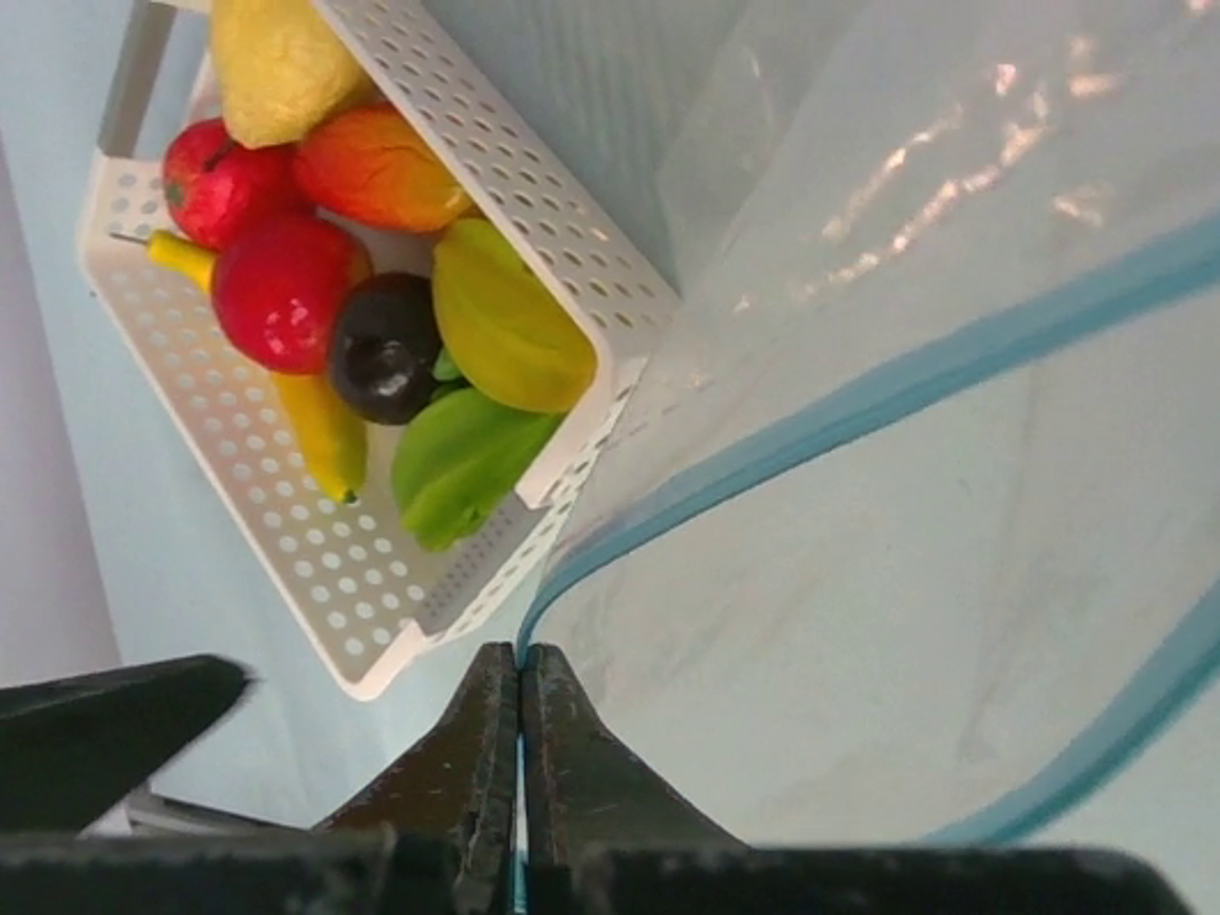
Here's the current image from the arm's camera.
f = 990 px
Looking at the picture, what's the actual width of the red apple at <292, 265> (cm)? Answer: 5.8 cm
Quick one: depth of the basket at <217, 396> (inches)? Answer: 19.4 in
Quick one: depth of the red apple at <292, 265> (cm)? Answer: 42.9 cm
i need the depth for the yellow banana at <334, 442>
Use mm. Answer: 465 mm
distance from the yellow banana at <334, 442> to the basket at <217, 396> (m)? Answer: 0.075 m
